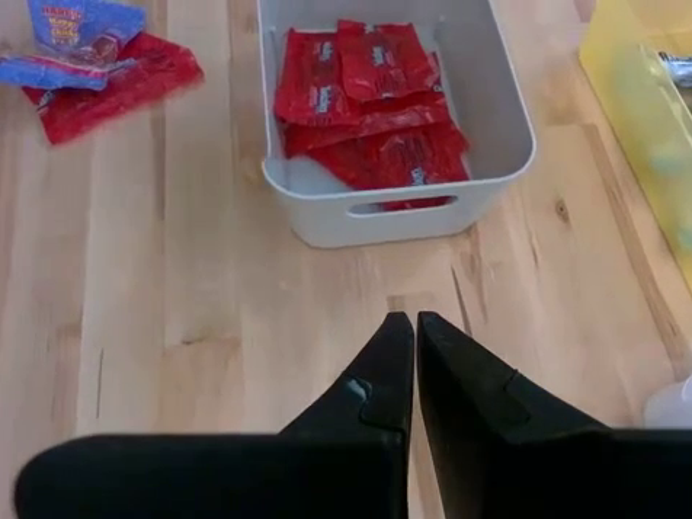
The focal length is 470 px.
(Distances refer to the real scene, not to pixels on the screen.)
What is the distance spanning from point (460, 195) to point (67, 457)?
0.22 metres

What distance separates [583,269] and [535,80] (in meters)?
0.15

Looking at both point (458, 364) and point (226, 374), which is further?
point (226, 374)

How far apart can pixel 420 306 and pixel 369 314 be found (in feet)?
0.10

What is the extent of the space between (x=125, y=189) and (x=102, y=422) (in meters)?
0.14

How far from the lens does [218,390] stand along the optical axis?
26.8cm

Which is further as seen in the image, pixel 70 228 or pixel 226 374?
pixel 70 228

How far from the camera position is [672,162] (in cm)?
28.1

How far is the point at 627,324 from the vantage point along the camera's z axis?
282 millimetres

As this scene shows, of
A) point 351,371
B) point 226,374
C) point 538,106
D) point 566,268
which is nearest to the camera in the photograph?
point 351,371

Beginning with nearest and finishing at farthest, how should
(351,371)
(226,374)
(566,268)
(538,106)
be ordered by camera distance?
(351,371) → (226,374) → (566,268) → (538,106)

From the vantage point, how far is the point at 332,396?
67mm

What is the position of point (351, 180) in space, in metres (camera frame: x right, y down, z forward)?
(0.004, -0.051, 0.307)

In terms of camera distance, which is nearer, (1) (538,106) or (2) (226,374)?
(2) (226,374)

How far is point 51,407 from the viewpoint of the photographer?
0.27 metres

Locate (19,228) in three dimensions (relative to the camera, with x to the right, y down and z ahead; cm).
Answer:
(-19.9, -1.9, 30.1)

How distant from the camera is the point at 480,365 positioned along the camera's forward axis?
7.7 centimetres

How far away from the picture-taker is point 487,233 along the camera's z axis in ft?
0.99

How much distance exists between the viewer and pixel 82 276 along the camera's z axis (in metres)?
0.29

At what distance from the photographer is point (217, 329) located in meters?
0.28

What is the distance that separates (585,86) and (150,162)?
12.58 inches

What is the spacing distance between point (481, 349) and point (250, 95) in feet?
0.99

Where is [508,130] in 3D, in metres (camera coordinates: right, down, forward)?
(0.091, -0.073, 0.258)
